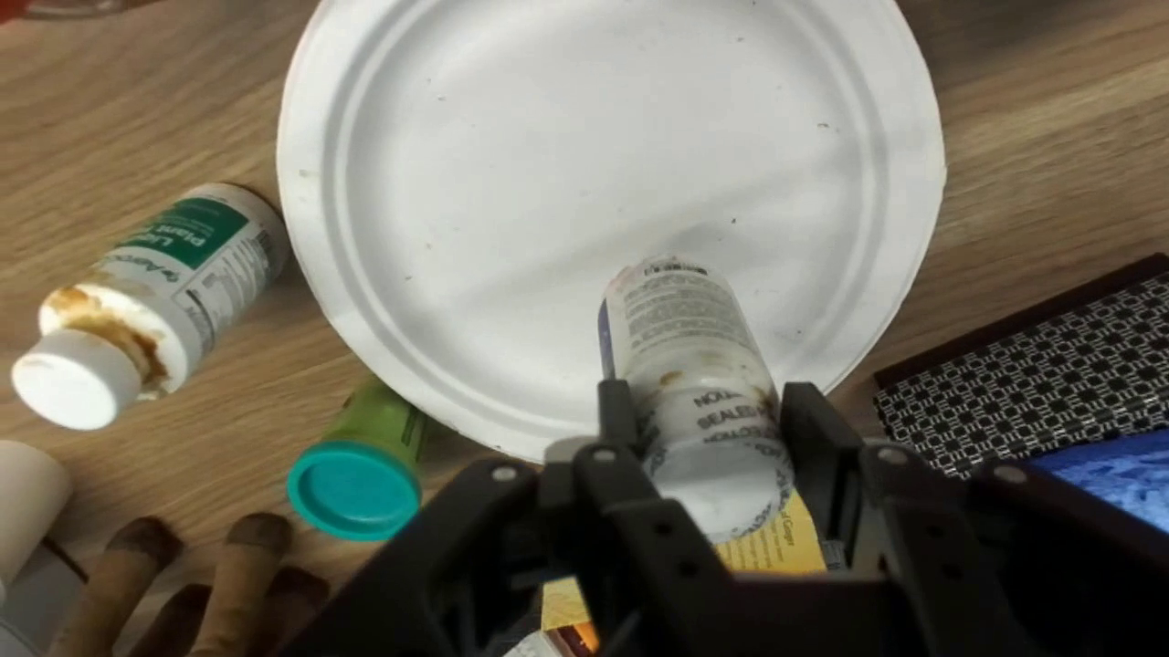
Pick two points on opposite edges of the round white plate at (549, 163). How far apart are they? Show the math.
Actual span ~ 22.0 cm
Edges: (289, 230), (932, 230)
Span in pixels = 932 - 289 = 643 px
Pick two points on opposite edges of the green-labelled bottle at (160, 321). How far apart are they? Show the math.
Actual span ~ 4.3 cm
Edges: (109, 251), (195, 369)
Span in pixels = sqrt((195 - 109)**2 + (369 - 251)**2) = 146 px
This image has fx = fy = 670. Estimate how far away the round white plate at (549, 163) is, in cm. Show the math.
Distance = focal length * actual span / span in pixels = 670 * 22.0 / 643 = 22.9 cm
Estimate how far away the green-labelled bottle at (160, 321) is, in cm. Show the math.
Distance = focal length * actual span / span in pixels = 670 * 4.3 / 146 = 19.7 cm
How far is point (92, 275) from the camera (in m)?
0.19
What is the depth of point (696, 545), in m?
0.09
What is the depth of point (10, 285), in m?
0.28
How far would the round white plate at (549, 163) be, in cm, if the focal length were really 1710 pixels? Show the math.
Distance = focal length * actual span / span in pixels = 1710 * 22.0 / 643 = 58.5 cm
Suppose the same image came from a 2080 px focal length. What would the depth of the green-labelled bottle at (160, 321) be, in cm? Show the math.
Distance = focal length * actual span / span in pixels = 2080 * 4.3 / 146 = 61.3 cm
